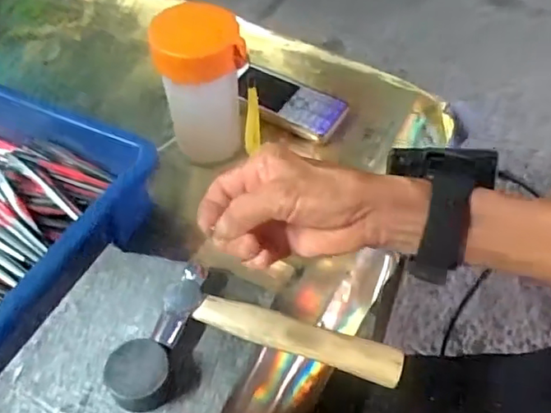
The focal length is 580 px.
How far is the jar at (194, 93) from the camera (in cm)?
48.7
